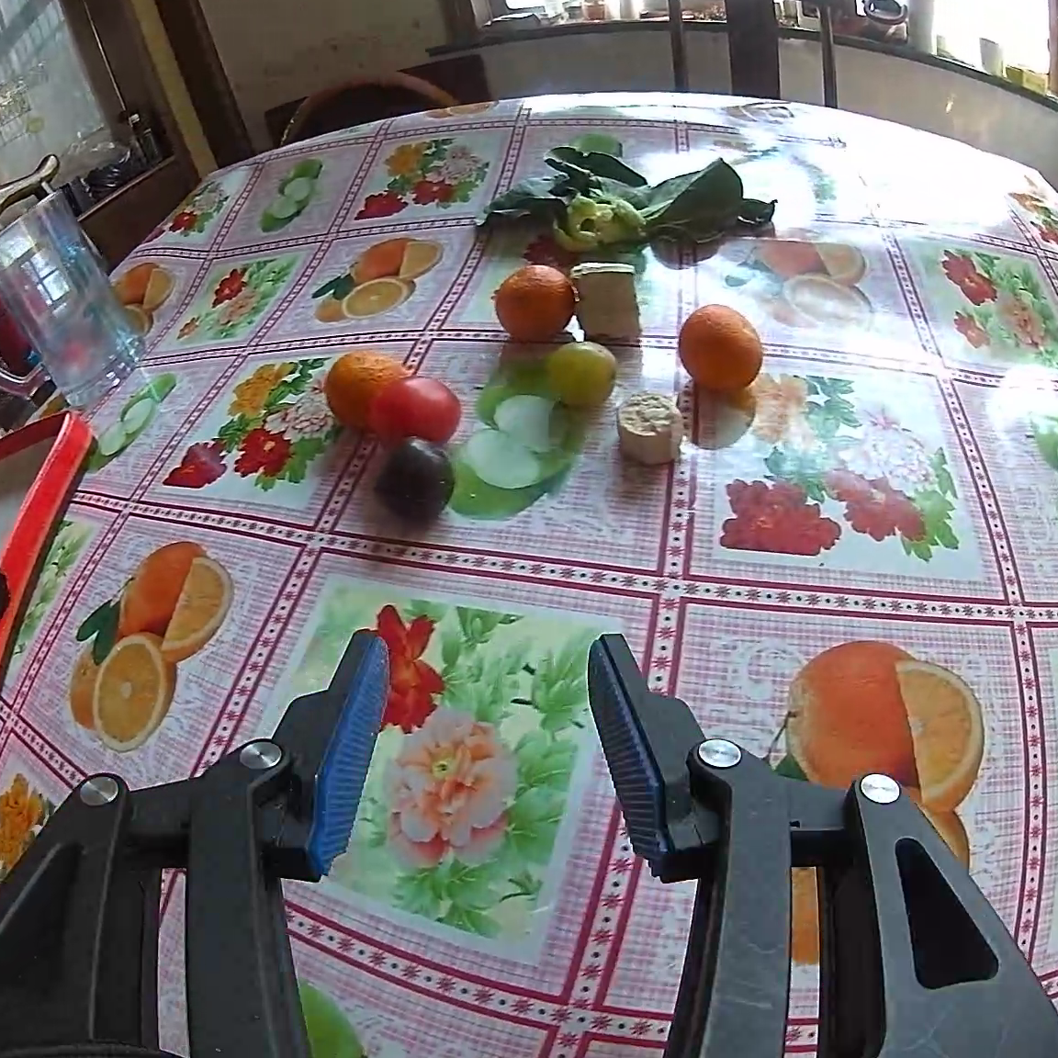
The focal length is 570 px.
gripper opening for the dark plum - 25 mm
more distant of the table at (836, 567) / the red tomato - the red tomato
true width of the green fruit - 27 mm
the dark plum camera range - 183 mm
